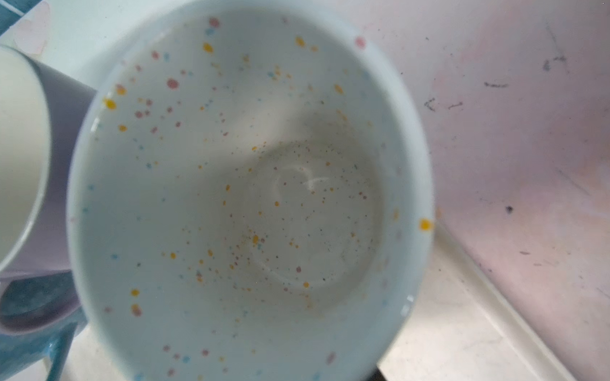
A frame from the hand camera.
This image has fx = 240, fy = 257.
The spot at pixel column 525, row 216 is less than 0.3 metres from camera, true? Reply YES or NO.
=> YES
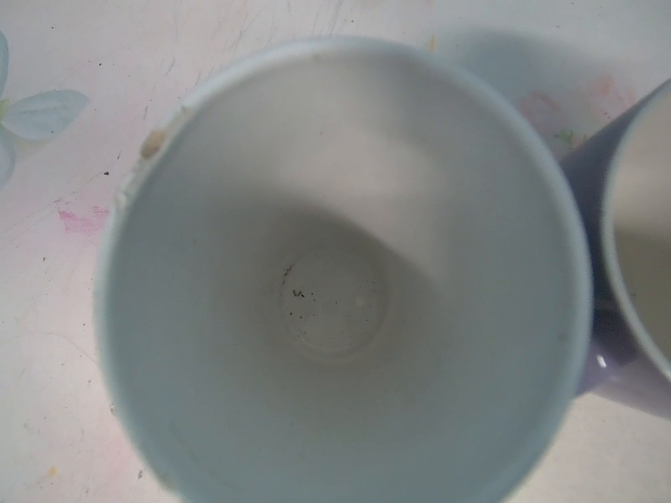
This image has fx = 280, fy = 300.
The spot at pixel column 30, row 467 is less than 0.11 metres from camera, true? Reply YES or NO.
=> NO
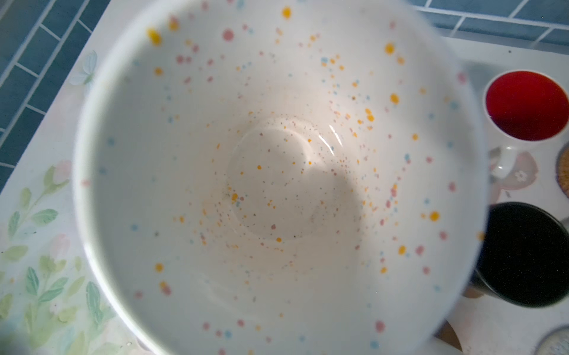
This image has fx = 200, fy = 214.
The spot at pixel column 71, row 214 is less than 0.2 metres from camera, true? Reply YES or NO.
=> NO
